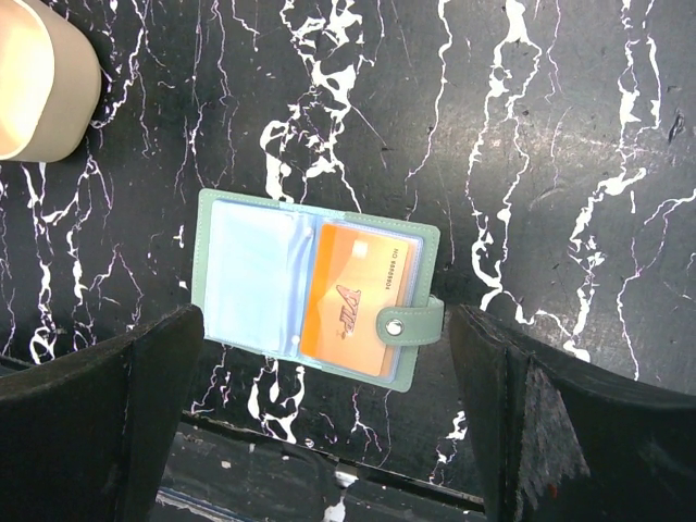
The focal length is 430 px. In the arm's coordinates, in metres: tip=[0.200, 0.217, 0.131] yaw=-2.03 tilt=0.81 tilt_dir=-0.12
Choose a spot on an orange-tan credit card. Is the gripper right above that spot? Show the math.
Orange-tan credit card: at (359, 266)
Where the gripper would land: (391, 271)
Error right in the image ≈ -0.020 m
Error up in the image ≈ 0.001 m
Image right, in the arm's axes = (cos(yaw), sin(yaw)) = (cos(-2.03), sin(-2.03)) = (-0.443, -0.896)
Image up, in the arm's axes = (-sin(yaw), cos(yaw)) = (0.896, -0.443)
Move = error right × image right + error up × image up = -0.020 × (-0.443, -0.896) + 0.001 × (0.896, -0.443) = (0.010, 0.017) m
New position = tip + move = (0.200, 0.217) + (0.010, 0.017) = (0.210, 0.234) m
Length of the move = √(0.010² + 0.017²) = 0.01972 m
Lined up (within 0.02 m)? 0.01972 < 0.02, so yes
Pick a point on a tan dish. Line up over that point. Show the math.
Tan dish: at (35, 86)
Where the gripper would land: (391, 271)
Error right in the image ≈ -0.266 m
Error up in the image ≈ 0.125 m
Image right, in the arm's axes = (cos(yaw), sin(yaw)) = (cos(-2.03), sin(-2.03)) = (-0.443, -0.896)
Image up, in the arm's axes = (-sin(yaw), cos(yaw)) = (0.896, -0.443)
Move = error right × image right + error up × image up = -0.266 × (-0.443, -0.896) + 0.125 × (0.896, -0.443) = (0.230, 0.183) m
New position = tip + move = (0.200, 0.217) + (0.230, 0.183) = (0.430, 0.400) m
Length of the move = √(0.230² + 0.183²) = 0.294 m
Lined up before moving (within 0.02 m)? 0.294 ≥ 0.02, so no
